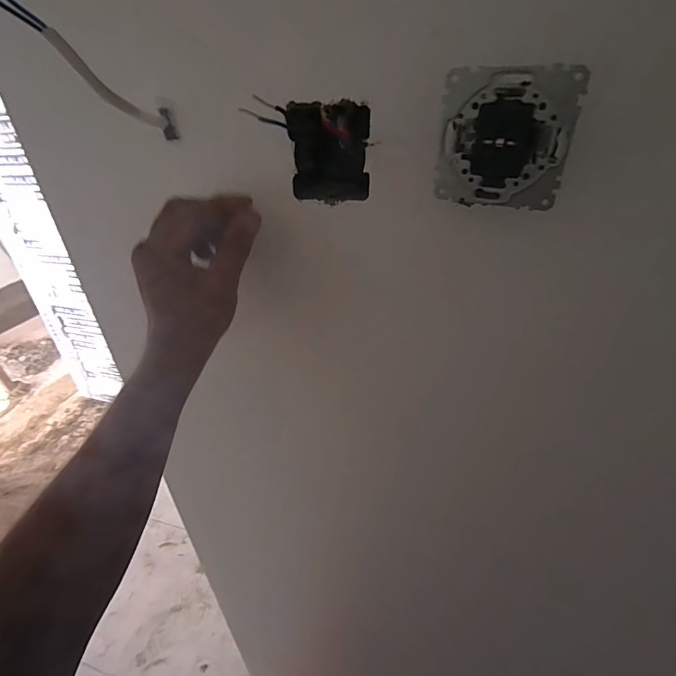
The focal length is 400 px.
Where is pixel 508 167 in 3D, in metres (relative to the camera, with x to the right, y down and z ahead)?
(0.100, -0.100, 0.232)

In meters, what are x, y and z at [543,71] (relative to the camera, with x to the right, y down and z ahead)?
(0.104, -0.135, 0.200)

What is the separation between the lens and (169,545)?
165.7cm

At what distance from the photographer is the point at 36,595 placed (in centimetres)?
24.8

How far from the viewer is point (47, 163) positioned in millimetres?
407

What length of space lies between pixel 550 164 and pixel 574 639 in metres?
0.859

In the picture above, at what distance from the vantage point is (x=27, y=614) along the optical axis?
0.794ft

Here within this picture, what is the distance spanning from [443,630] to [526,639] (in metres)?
0.190

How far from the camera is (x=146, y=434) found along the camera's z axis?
0.306 m

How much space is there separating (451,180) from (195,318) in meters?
0.205

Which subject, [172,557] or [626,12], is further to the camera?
[172,557]

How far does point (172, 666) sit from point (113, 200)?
1.511m

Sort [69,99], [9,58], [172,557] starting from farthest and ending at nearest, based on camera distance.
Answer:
1. [172,557]
2. [69,99]
3. [9,58]

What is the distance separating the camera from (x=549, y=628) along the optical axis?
2.460 feet

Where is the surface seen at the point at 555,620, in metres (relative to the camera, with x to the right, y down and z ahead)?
(0.410, 0.532, 0.745)

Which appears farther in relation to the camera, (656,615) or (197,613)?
(197,613)

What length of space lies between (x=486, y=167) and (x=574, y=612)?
83.8 cm

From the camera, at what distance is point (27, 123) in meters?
0.383

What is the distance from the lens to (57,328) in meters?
2.258

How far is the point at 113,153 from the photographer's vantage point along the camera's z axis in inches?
18.45

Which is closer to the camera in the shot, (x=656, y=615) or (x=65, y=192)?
(x=65, y=192)

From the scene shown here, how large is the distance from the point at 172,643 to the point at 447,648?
994 millimetres

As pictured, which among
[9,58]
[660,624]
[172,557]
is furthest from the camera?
[172,557]
